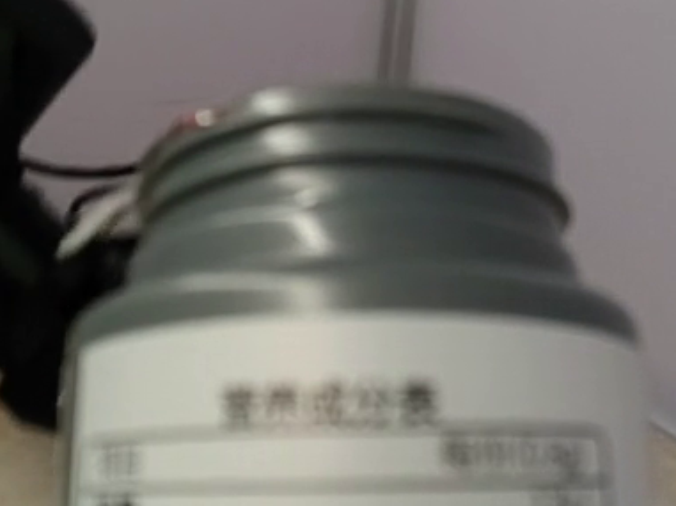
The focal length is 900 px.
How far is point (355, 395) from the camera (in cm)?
5.5
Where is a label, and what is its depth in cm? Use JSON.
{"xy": [334, 458], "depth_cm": 5.3}
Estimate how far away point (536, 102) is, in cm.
86.6
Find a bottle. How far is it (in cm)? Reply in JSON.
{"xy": [357, 395], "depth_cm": 5.5}
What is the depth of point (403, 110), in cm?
6.8
